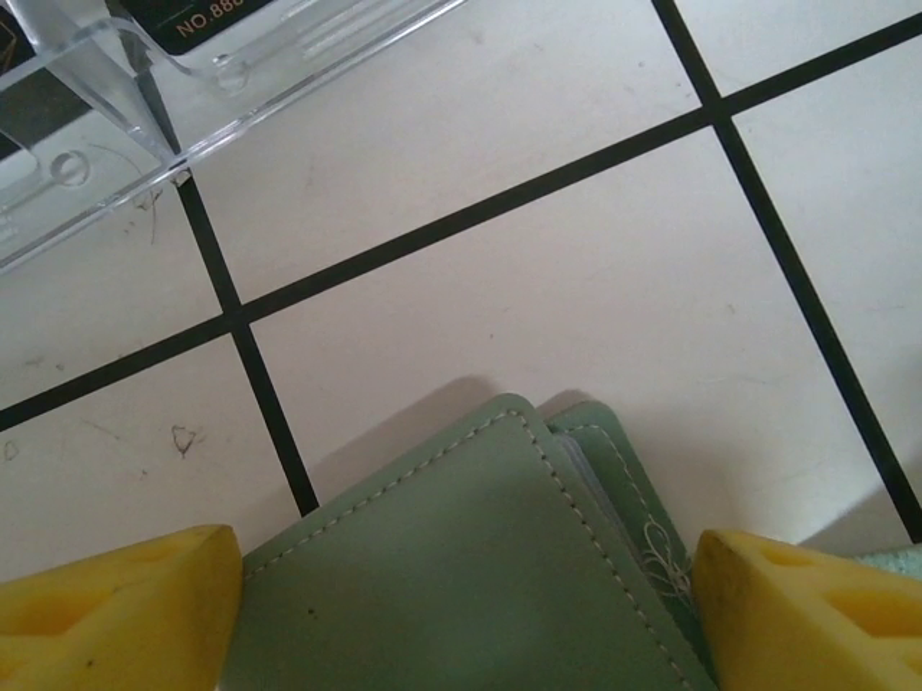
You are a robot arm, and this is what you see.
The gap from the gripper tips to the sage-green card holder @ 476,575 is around 3 millimetres.
